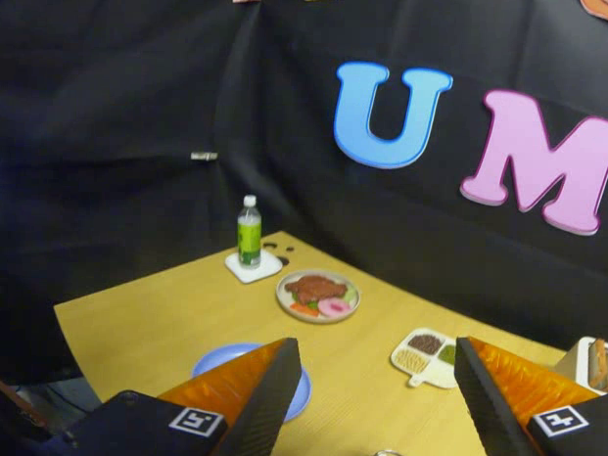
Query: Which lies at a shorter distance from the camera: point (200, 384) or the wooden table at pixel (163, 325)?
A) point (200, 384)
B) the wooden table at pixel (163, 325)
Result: A) point (200, 384)
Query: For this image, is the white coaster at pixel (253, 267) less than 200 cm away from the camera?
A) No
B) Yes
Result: B) Yes
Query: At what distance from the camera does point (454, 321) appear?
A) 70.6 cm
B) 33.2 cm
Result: A) 70.6 cm
